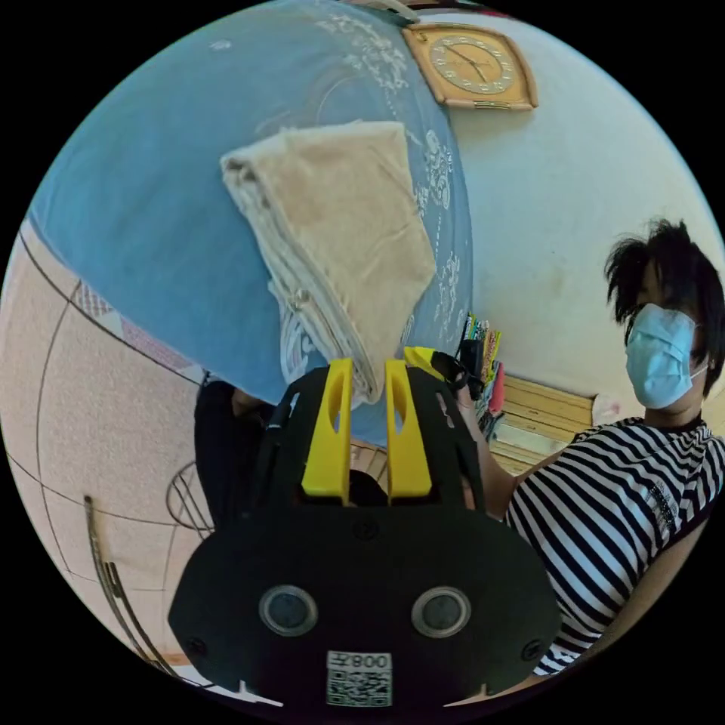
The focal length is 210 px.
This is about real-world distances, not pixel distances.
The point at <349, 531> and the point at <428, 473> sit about 34 mm from each other.
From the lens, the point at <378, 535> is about 45 mm away.
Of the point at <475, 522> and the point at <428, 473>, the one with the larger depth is the point at <428, 473>.
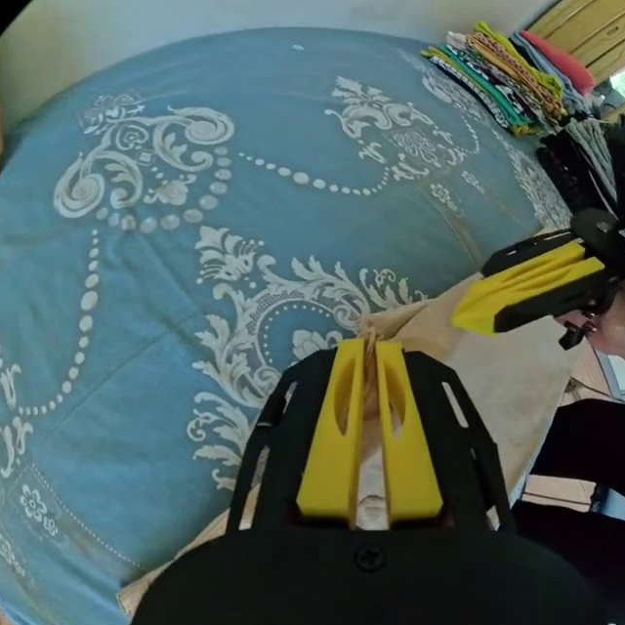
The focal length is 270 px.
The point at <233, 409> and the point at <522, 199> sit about 712 mm from each other.
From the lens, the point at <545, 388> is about 305 mm away.
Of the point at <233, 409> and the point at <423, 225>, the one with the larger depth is the point at <423, 225>.
